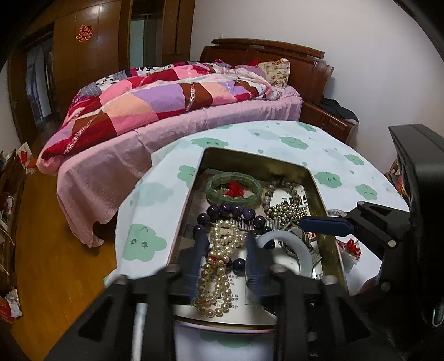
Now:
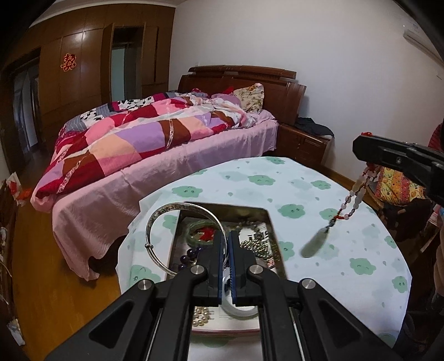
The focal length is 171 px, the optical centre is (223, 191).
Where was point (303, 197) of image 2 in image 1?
[338, 167]
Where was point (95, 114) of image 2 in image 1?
[111, 80]
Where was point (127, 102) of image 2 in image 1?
[146, 69]
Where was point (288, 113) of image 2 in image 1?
[313, 92]
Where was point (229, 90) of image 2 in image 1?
[254, 63]
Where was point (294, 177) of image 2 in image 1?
[328, 146]
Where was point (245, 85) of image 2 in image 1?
[270, 59]
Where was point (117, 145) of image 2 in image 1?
[133, 104]
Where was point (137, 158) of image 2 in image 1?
[153, 118]
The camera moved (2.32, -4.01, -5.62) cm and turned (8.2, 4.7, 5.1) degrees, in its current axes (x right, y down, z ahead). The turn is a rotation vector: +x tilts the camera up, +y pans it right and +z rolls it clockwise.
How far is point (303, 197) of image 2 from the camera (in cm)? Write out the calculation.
Same point in image 1: (338, 167)
Lens distortion: too large to triangulate
Estimated depth ~ 38.4 cm
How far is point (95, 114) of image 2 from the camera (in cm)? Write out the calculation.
Same point in image 1: (111, 80)
Lens distortion: too large to triangulate
Estimated depth ~ 121.4 cm
